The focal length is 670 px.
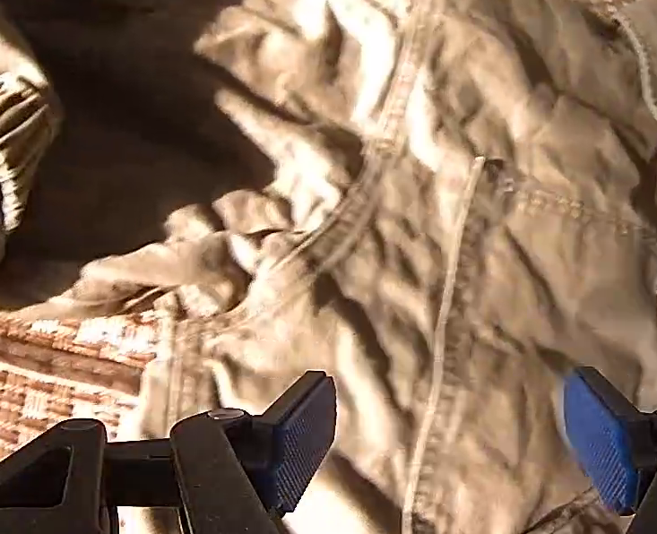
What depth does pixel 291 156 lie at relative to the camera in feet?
0.845

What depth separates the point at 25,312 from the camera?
22.0 cm

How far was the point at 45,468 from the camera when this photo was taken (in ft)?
0.282

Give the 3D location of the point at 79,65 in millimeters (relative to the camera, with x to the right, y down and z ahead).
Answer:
(-106, -80, 256)

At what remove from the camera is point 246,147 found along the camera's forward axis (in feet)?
0.858

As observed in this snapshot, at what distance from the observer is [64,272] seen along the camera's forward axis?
0.229 m

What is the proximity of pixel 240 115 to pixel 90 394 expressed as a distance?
12.2 centimetres

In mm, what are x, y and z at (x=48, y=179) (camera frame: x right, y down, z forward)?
(-110, -32, 244)

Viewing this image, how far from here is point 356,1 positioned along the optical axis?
277 millimetres

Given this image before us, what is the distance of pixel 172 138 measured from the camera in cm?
26.7

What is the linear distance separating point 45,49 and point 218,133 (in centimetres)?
8.5

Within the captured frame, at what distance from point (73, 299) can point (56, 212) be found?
3.6 centimetres

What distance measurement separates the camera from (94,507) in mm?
75

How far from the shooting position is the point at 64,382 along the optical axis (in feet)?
0.698

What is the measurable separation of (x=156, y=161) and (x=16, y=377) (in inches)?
4.00

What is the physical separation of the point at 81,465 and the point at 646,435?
0.267 ft

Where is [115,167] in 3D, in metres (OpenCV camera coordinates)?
(-0.085, -0.037, 0.255)
